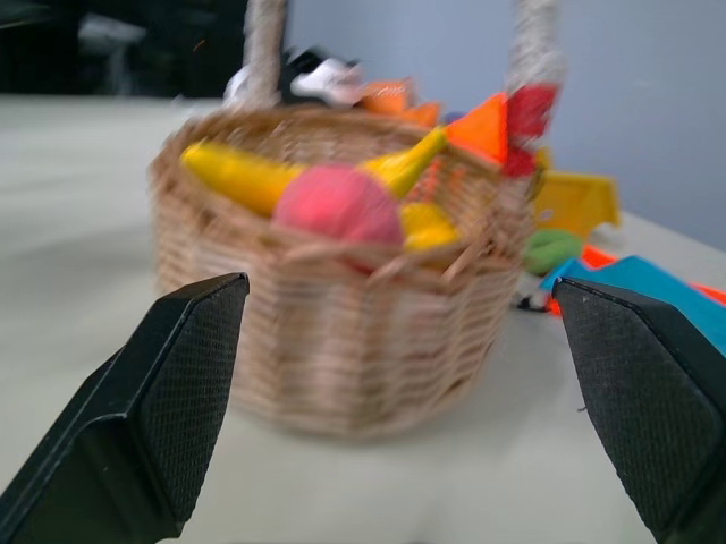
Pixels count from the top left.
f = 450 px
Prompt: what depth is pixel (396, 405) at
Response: Pixel (396, 405) sits about 18.6 cm away.

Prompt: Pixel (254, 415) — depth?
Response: Pixel (254, 415) sits about 20.4 cm away.

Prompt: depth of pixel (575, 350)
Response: Pixel (575, 350) sits about 9.4 cm away.

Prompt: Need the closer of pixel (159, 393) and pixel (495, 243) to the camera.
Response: Pixel (159, 393) is nearer the lens.

